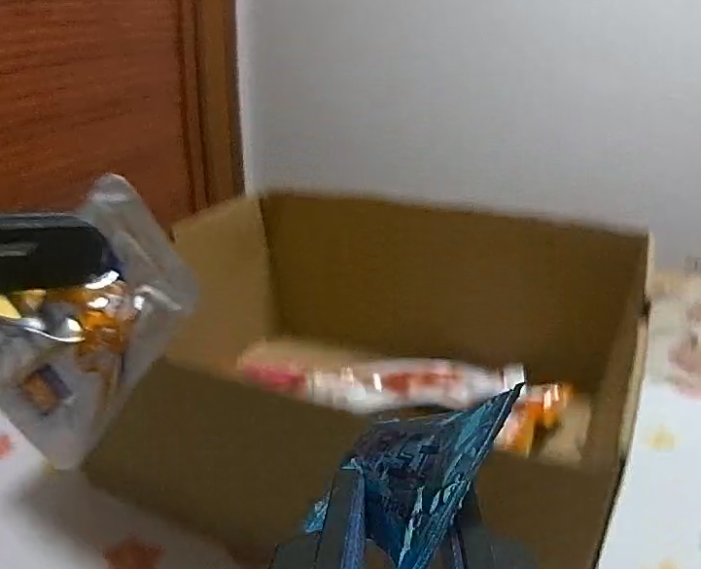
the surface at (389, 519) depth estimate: 10.3 cm
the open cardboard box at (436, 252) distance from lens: 42.7 cm
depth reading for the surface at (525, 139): 200.4 cm
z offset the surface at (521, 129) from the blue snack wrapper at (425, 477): 189.5 cm
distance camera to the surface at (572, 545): 18.1 cm
